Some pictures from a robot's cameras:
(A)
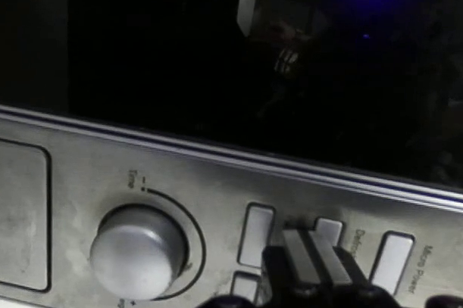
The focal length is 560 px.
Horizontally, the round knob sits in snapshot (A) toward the left.
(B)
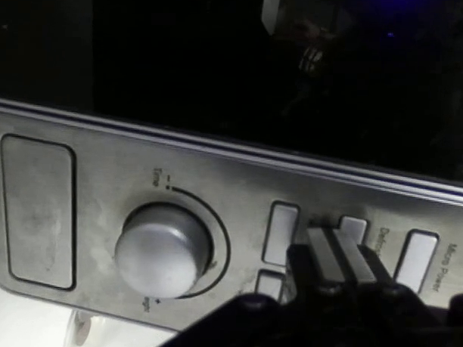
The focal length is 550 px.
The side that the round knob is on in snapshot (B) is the left.
